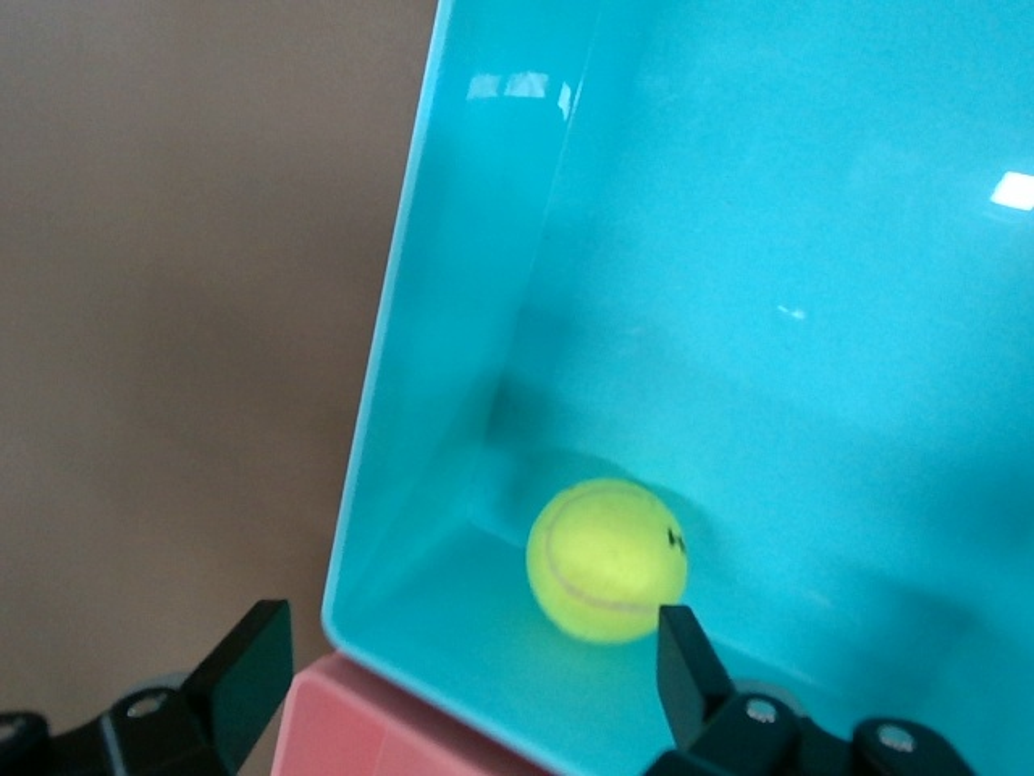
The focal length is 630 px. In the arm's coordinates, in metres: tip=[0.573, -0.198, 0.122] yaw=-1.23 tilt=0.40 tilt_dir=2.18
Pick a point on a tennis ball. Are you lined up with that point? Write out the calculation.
Tennis ball: pixel (608, 561)
Spot straight below the gripper: (575, 498)
Offset right in the picture: about 0.018 m
Offset up in the picture: about -0.015 m
Picture right, in the arm's axes = (cos(yaw), sin(yaw)) = (cos(-1.23), sin(-1.23)) = (0.334, -0.942)
Picture up, in the arm's axes = (-sin(yaw), cos(yaw)) = (0.942, 0.334)
Move = offset right * picture right + offset up * picture up = 0.018 * (0.334, -0.942) + (-0.015) * (0.942, 0.334) = (-0.008, -0.022) m
New position = tip + move = (0.573, -0.198) + (-0.008, -0.022) = (0.565, -0.220) m
Length of the move = sqrt((-0.008)^2 + (-0.022)^2) = 0.023 m
Lined up (within 0.02 m)? 0.023 >= 0.02, so no
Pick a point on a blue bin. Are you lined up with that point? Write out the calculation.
Blue bin: pixel (713, 249)
Spot straight below the gripper: (575, 498)
Offset right in the picture: about 0.045 m
Offset up in the picture: about 0.093 m
Picture right, in the arm's axes = (cos(yaw), sin(yaw)) = (cos(-1.23), sin(-1.23)) = (0.334, -0.942)
Picture up, in the arm's axes = (-sin(yaw), cos(yaw)) = (0.942, 0.334)
Move = offset right * picture right + offset up * picture up = 0.045 * (0.334, -0.942) + 0.093 * (0.942, 0.334) = (0.103, -0.011) m
New position = tip + move = (0.573, -0.198) + (0.103, -0.011) = (0.676, -0.209) m
Length of the move = sqrt(0.103^2 + (-0.011)^2) = 0.104 m
Lined up (within 0.02 m)? 0.104 >= 0.02, so no
